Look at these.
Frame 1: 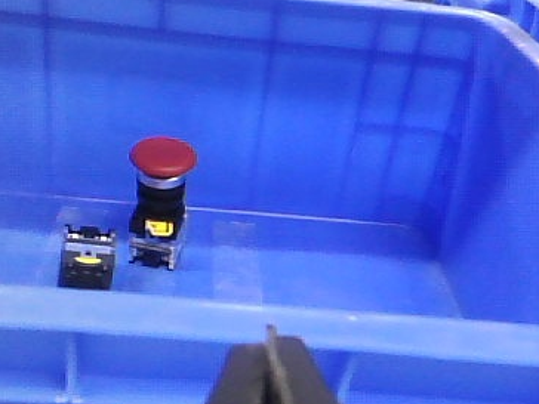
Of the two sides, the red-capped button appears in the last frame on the left.
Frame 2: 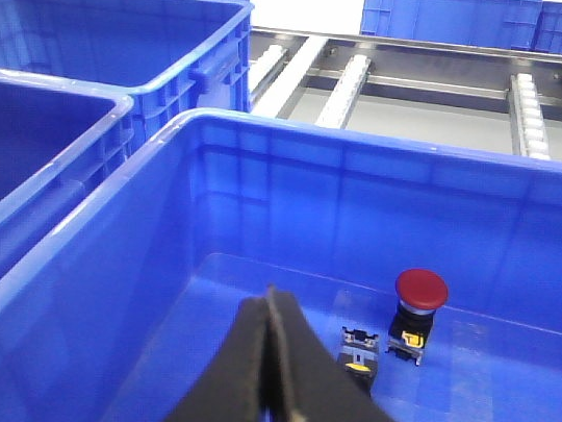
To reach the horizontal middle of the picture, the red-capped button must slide left.
